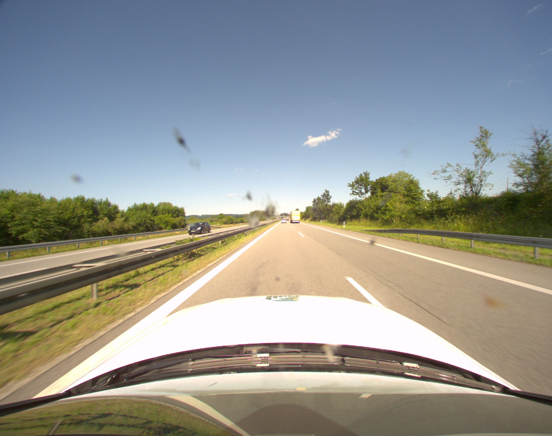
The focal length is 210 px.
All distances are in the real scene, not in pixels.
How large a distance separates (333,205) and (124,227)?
147 ft

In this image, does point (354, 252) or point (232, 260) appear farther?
point (354, 252)

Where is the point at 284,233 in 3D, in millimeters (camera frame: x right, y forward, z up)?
(493, 21844, -1721)

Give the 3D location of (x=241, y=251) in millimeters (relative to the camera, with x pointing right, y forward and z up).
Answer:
(-1822, 9910, -1641)

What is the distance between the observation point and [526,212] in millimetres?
11299

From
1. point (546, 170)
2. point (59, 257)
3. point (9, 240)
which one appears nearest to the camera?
point (546, 170)

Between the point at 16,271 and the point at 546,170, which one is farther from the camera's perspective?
the point at 546,170

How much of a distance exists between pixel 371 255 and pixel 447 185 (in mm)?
13270

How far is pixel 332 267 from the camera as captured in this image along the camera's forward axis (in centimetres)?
632

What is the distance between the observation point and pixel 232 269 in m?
6.29

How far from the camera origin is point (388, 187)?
57.2m

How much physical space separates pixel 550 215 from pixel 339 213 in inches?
1532

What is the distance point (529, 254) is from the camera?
7.86 m

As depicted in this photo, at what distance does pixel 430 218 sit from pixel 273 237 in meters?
13.7

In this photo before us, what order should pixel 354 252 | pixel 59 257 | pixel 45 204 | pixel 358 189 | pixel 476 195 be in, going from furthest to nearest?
pixel 358 189 → pixel 45 204 → pixel 476 195 → pixel 59 257 → pixel 354 252

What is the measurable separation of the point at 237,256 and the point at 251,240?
5982 mm

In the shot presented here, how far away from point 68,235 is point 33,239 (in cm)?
556

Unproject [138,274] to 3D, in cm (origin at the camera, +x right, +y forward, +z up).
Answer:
(-401, 585, -162)

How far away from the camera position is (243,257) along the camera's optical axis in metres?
8.35

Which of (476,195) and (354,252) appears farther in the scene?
(476,195)

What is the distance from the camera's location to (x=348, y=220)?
38.4 meters

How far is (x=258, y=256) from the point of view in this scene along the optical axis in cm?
850

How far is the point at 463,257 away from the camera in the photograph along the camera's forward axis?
760 cm
